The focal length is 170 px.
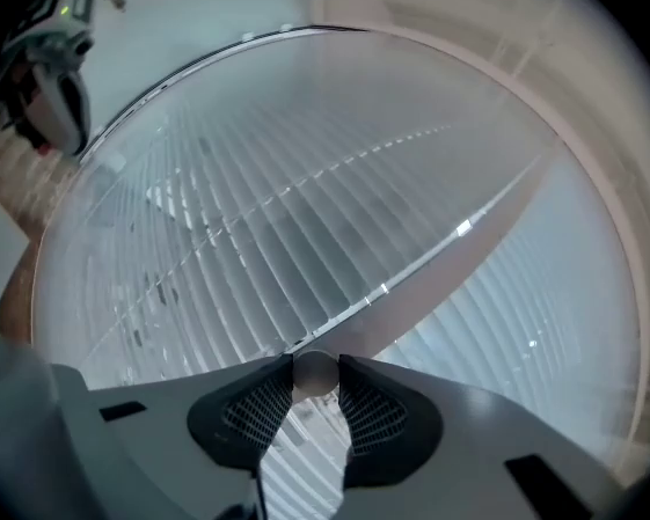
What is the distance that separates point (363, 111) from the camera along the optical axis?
22.5 cm

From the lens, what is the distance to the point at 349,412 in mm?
85

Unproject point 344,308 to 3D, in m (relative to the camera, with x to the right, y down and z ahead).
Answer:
(0.015, 0.037, 0.131)

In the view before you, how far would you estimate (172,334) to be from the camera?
127mm

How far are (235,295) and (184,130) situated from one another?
374 mm

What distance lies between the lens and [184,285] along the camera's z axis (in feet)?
0.482

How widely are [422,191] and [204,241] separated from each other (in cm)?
23.9

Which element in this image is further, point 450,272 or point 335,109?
point 335,109

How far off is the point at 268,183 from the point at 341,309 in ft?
0.498

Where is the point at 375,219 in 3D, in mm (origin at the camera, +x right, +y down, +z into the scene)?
(48, -38, 159)

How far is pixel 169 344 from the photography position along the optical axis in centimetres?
12.3

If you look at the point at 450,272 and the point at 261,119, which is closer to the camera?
the point at 450,272

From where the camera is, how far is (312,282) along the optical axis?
0.465ft

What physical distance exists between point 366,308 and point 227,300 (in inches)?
4.62

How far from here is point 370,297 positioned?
0.438ft

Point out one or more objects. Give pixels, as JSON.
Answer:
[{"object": "clear blind wand", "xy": [314, 376]}]

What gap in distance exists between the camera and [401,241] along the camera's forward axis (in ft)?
0.494
